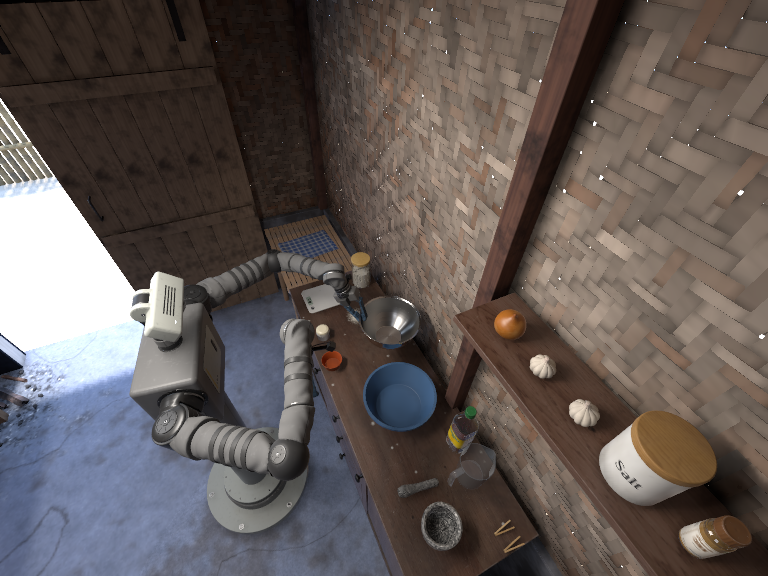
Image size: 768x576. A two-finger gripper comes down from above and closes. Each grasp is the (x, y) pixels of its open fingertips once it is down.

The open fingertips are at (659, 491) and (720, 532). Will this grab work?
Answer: No

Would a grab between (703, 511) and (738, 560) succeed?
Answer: Yes

